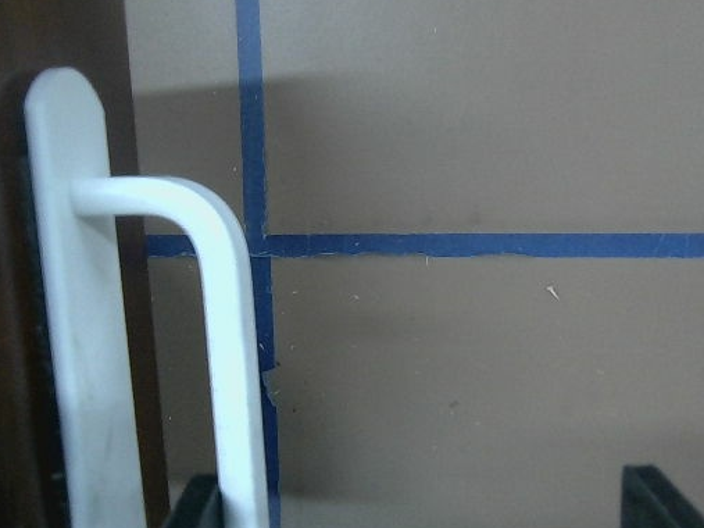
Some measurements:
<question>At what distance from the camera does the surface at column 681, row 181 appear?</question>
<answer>0.246 meters</answer>
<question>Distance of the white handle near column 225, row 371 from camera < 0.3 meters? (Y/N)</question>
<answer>Y</answer>
